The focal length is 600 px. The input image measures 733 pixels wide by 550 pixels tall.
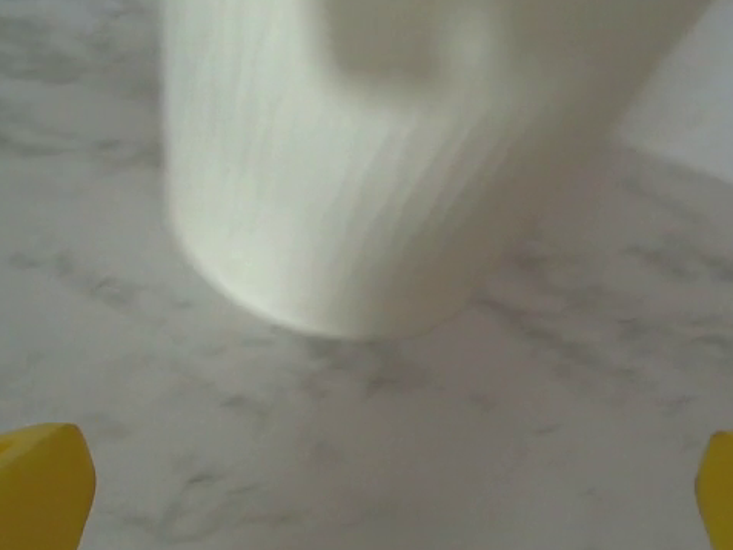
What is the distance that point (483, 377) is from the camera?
361 millimetres

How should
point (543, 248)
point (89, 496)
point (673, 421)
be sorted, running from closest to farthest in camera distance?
point (89, 496), point (673, 421), point (543, 248)

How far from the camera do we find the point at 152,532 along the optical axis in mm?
255

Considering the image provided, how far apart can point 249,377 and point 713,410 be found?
0.312m

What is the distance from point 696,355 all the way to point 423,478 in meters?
0.253

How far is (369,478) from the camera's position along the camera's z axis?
299 millimetres

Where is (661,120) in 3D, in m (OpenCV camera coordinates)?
(0.295, -0.154, 0.587)

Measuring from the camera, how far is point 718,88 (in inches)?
21.83

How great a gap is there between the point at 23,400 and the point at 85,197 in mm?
133

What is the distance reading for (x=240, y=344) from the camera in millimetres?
326

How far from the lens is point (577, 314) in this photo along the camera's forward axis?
0.422m

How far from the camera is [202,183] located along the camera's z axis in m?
0.294

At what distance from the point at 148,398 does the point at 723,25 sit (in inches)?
21.52

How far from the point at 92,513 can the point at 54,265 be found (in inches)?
5.38

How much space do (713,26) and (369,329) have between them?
427 millimetres

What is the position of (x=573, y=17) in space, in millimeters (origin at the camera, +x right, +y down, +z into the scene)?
(66, -82, 187)

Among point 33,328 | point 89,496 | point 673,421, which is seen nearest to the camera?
point 89,496

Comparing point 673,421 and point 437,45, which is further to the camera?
point 673,421

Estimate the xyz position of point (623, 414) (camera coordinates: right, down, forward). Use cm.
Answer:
(16.3, 8.8, 37.5)

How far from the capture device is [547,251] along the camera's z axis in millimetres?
457

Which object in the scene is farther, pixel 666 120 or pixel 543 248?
pixel 666 120

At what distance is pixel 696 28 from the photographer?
1.689 ft
